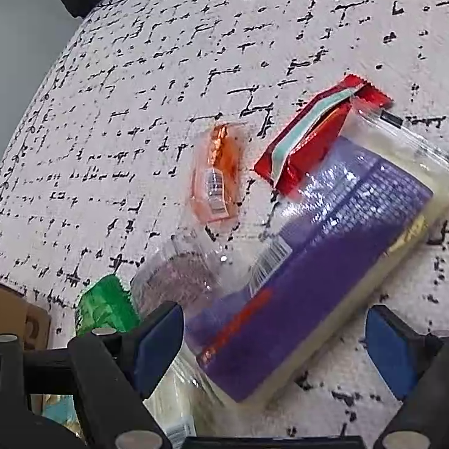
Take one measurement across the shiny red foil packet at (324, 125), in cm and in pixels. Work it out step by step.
True size ~ 7.0 cm
Edges: (265, 179), (370, 84)
Apparent size = sqrt((370 - 265)**2 + (179 - 84)**2) = 142 px
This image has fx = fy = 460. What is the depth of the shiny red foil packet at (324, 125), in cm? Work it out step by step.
Distance = focal length * true size / apparent size = 460 * 7.0 / 142 = 22.7 cm
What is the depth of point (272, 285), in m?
0.15
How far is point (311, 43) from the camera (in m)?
0.27
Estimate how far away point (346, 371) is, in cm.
15.6
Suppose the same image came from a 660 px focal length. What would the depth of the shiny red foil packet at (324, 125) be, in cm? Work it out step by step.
Distance = focal length * true size / apparent size = 660 * 7.0 / 142 = 32.5 cm
